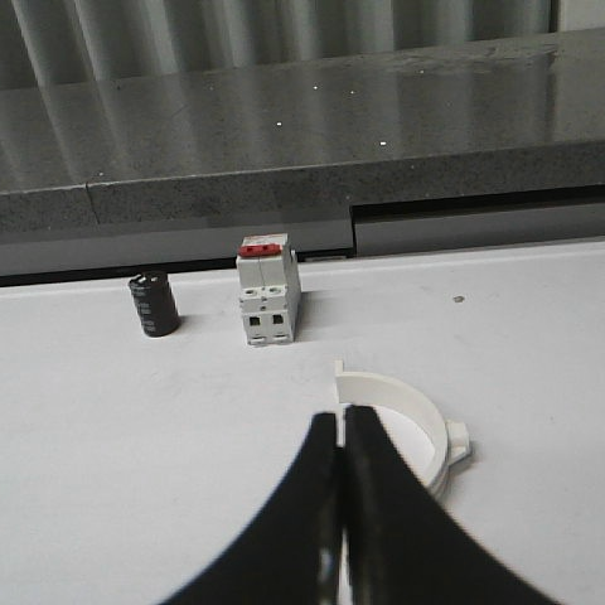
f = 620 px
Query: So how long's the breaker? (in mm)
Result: It's 83 mm long.
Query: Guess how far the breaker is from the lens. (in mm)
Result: It's 458 mm away.
